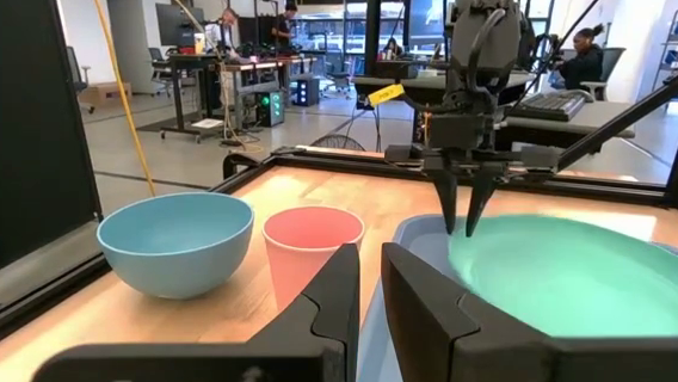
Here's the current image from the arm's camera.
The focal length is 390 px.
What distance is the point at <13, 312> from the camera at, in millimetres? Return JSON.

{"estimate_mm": 344}

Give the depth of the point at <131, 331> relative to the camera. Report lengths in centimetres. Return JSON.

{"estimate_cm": 34.5}

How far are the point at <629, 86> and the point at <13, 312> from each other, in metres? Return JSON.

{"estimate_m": 5.591}

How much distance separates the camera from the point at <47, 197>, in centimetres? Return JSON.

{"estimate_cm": 197.9}

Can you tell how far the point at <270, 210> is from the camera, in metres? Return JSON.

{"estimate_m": 0.601}

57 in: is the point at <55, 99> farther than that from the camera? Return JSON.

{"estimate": true}

